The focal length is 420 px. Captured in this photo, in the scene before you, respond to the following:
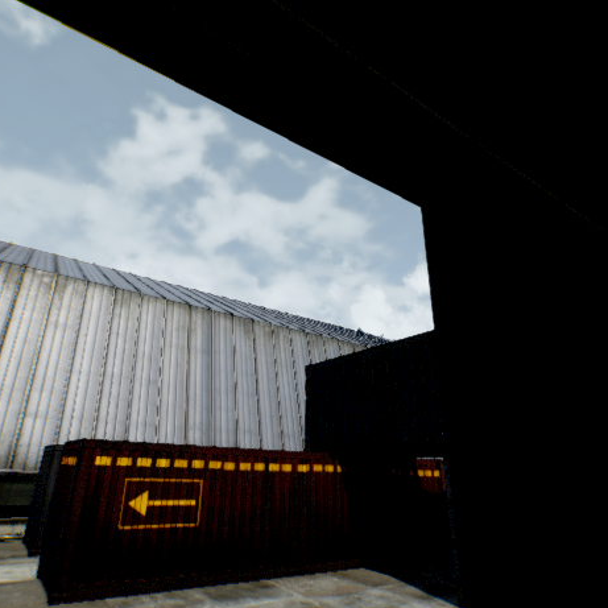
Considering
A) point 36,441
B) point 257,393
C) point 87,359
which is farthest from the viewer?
point 257,393

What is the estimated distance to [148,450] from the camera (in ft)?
32.0

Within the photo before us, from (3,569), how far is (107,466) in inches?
177

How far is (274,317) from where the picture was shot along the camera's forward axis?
3363 cm

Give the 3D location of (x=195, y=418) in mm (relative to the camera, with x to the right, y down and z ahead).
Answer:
(-5666, 5965, 21670)

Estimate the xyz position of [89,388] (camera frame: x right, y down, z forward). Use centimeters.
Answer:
(-1009, 397, 1923)

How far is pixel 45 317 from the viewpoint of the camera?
63.9 feet

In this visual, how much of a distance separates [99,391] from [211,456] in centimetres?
1134

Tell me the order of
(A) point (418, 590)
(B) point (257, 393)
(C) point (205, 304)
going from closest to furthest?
1. (A) point (418, 590)
2. (B) point (257, 393)
3. (C) point (205, 304)

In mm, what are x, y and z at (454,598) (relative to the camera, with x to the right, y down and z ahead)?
(3307, 6557, 9734)

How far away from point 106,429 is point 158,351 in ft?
15.8

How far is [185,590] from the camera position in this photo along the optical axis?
927 centimetres

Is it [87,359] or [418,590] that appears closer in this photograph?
[418,590]

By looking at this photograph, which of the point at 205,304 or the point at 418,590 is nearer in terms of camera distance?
the point at 418,590

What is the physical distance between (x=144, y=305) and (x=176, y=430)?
7.12m

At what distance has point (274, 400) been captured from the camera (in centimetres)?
2522

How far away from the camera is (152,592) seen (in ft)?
29.4

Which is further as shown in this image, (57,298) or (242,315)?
(242,315)

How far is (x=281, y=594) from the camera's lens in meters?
9.35

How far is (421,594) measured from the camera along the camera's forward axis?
9916 millimetres

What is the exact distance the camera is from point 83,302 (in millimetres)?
21066

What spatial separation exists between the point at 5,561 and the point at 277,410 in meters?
15.4

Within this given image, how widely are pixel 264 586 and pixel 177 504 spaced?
2761 millimetres
